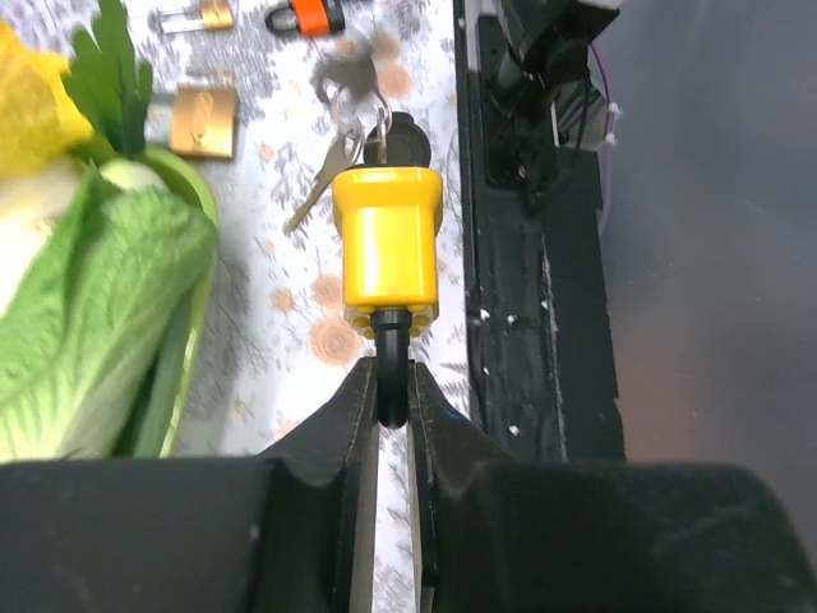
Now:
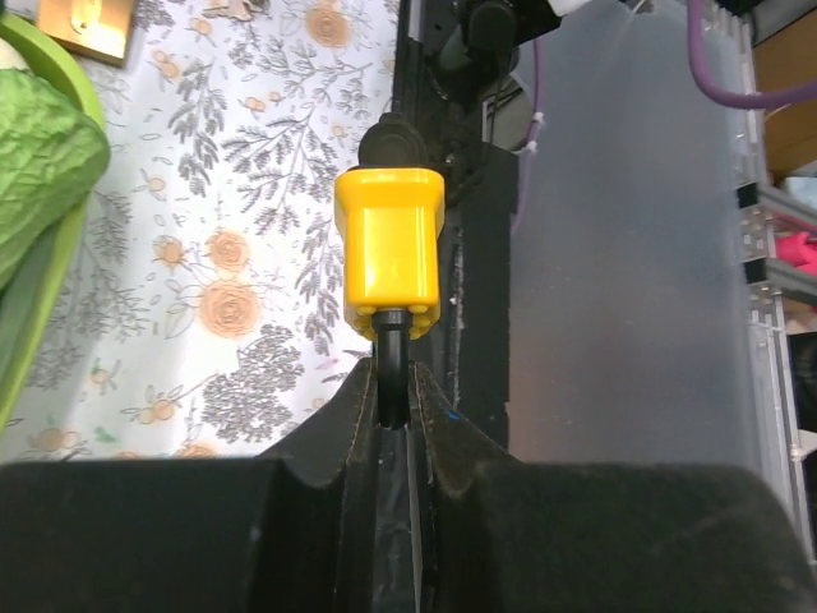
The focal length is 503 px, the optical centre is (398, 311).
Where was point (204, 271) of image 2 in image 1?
[311, 311]
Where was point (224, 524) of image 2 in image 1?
on the gripper
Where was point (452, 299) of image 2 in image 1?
[543, 303]
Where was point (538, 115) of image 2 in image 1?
[612, 106]
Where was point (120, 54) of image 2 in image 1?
[229, 150]
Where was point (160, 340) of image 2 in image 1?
[282, 373]
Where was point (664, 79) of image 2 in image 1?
[768, 28]
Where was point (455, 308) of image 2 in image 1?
[547, 311]
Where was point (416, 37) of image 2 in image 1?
[476, 67]
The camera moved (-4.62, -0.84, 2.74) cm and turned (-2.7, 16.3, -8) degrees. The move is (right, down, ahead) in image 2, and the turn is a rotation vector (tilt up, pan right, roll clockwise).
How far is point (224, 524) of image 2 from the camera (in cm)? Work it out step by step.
Match in image 1: it moves with the camera, so can't triangulate
Estimated depth ≈ 3.1 cm
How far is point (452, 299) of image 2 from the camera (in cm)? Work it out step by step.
Match in image 1: (543, 303)
Lens distortion: small
Without the rotation = (543, 303) rotated by (2.7, -16.3, 8) degrees = (398, 290)
Shift in x = 398 - 452 = -54 px
Pixels from centre = 398 - 398 = 0 px
Depth = (focal length * move right - pixels from centre * move ahead) / shift = (503 * (-4.62) - 0 * 2.74) / (-54) = (-2323.86 - 0) / (-54) = -2323.86 / (-54) = 43.0 cm
